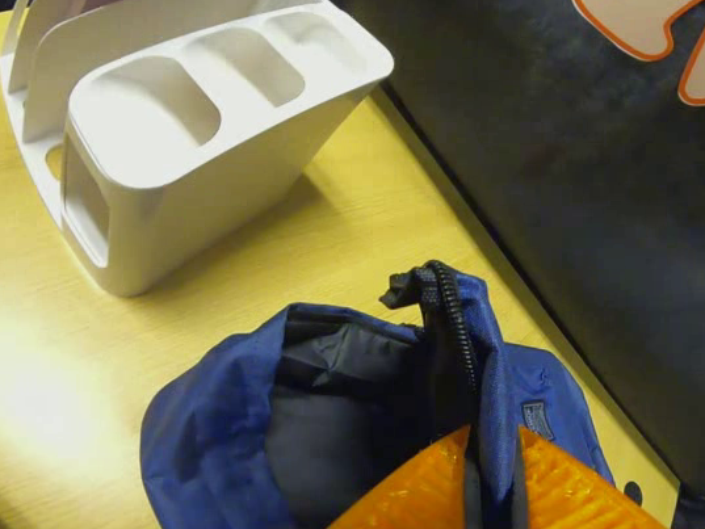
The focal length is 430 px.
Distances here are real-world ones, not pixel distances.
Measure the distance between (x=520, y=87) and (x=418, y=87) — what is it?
0.537 ft

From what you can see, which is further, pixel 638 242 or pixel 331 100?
pixel 638 242

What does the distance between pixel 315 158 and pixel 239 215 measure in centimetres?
18.0

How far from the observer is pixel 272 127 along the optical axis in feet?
0.87

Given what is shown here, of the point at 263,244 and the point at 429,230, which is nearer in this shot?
the point at 263,244

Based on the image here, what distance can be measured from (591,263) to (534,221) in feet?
0.32

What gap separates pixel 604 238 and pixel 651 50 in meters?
0.26

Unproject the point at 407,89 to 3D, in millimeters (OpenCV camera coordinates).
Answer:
(65, -288, 566)

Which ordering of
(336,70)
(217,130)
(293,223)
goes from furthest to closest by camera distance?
1. (293,223)
2. (336,70)
3. (217,130)

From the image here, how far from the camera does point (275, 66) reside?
301 mm

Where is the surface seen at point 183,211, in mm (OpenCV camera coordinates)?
(-119, -37, 270)

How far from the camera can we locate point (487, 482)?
0.10 meters

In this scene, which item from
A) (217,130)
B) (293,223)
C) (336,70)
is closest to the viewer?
(217,130)

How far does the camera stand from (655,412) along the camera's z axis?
48.9 cm

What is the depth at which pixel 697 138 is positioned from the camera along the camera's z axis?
298mm

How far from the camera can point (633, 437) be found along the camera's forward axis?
1.705 feet

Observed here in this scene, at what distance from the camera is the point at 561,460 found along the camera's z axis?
3.96 inches

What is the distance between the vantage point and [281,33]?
0.31m

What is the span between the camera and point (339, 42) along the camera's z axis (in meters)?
0.33

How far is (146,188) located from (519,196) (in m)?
0.46

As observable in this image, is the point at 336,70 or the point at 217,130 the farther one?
the point at 336,70

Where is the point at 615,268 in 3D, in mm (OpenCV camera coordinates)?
(320, 8, 445)

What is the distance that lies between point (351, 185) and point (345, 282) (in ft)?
0.52
